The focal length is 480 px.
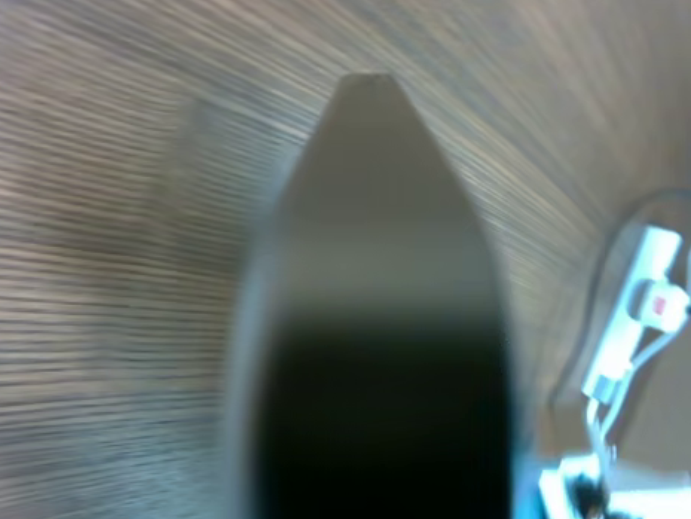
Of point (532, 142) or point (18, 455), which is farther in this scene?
point (532, 142)

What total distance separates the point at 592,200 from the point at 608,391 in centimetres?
26.6

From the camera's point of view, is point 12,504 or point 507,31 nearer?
point 12,504

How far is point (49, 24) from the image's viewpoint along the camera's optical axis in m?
0.113

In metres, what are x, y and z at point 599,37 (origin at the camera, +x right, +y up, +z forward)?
(0.161, 0.140, 0.295)

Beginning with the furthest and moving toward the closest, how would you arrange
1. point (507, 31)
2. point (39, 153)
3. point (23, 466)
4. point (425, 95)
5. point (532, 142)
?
point (532, 142)
point (507, 31)
point (425, 95)
point (23, 466)
point (39, 153)

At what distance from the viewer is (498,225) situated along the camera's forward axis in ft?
0.920

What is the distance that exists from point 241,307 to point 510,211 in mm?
182

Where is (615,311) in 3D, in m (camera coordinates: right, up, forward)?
(0.300, -0.058, 0.517)

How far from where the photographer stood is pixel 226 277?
16.6 centimetres

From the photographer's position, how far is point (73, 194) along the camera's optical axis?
0.127m

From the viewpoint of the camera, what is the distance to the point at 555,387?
45.2 centimetres

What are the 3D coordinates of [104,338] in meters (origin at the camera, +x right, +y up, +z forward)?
(-0.071, -0.023, 0.144)

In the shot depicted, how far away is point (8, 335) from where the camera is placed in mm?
127

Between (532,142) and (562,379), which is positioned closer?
(532,142)

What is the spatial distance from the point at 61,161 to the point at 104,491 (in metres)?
0.107

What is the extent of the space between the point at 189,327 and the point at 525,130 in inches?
8.28

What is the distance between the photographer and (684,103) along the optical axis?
45.9 cm

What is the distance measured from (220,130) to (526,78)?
0.180 meters

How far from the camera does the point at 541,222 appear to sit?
32.0 cm

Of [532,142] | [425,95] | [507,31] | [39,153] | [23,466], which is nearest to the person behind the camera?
[39,153]

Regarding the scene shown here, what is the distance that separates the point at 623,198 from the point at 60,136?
441 millimetres

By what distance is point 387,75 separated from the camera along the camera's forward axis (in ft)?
0.612
